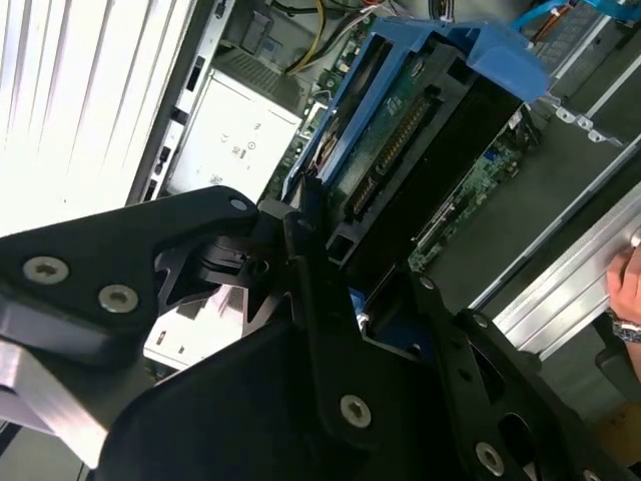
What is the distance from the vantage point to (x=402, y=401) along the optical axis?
77 mm

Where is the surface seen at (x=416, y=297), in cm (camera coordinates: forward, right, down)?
(11.3, 2.8, 1.7)

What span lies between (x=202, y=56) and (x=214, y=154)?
7.8 centimetres

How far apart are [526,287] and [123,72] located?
494 mm

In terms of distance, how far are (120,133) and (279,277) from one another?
48.4cm

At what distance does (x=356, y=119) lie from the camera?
0.148m

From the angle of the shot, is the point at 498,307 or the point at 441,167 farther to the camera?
the point at 498,307

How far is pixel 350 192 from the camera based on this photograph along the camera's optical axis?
0.417 ft

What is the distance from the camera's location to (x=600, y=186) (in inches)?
12.77

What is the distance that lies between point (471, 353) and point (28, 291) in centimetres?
8.9

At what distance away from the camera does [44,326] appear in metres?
0.061

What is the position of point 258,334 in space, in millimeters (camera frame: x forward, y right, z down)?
(79, -12, 19)

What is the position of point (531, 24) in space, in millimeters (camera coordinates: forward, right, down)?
(361, 195, -197)

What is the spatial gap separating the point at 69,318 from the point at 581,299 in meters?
0.694

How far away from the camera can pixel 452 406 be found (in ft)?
0.246

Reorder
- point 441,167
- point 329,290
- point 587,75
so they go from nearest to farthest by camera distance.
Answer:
point 329,290
point 441,167
point 587,75

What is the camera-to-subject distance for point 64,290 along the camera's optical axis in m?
0.064

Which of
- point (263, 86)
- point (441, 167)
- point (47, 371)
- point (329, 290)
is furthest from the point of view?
point (263, 86)

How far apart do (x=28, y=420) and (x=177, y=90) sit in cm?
27.6

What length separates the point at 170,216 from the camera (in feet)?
0.301

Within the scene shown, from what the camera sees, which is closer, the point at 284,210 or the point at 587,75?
the point at 284,210

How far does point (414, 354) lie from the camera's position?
0.102m

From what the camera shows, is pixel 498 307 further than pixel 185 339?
No
